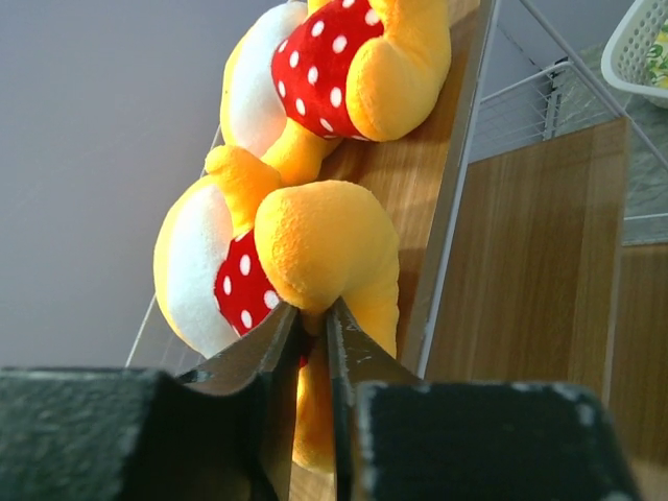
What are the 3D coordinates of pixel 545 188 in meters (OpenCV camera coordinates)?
(0.174, -0.053, 0.331)

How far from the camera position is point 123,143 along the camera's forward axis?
1.083ft

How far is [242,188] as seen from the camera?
182 millimetres

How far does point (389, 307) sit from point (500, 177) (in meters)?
0.270

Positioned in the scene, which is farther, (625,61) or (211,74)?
(625,61)

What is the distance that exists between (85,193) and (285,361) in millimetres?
284

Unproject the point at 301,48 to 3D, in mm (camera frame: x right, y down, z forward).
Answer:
(-16, -105, 209)

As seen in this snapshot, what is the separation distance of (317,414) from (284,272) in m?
0.044

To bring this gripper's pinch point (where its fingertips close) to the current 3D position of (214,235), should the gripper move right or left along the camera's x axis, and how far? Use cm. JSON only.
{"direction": "left", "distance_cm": 5.0}

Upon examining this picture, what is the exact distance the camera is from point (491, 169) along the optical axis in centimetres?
38.6

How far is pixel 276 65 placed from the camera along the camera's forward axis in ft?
0.746

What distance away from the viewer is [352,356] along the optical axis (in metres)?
0.088

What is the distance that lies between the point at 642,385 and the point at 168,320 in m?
0.480

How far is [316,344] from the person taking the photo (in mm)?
127

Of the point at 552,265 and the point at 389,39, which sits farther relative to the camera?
the point at 552,265

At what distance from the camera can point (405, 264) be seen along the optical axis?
188mm

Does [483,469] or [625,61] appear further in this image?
[625,61]

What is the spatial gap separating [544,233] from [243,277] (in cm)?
25.2

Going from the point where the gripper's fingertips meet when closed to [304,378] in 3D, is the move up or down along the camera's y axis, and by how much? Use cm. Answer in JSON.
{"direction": "down", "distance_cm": 2.1}

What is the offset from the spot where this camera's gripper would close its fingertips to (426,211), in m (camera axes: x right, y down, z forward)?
(0.049, -0.037, 0.040)

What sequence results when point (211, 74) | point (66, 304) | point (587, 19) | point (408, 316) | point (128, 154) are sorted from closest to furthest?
1. point (408, 316)
2. point (66, 304)
3. point (128, 154)
4. point (211, 74)
5. point (587, 19)

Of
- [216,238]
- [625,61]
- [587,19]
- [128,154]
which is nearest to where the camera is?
[216,238]

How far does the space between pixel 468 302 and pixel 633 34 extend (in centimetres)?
44.8

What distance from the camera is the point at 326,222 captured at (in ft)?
0.389

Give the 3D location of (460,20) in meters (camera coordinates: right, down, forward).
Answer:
(0.070, -0.127, 0.222)

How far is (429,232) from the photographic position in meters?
0.183

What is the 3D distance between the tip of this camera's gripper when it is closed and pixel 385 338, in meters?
0.030
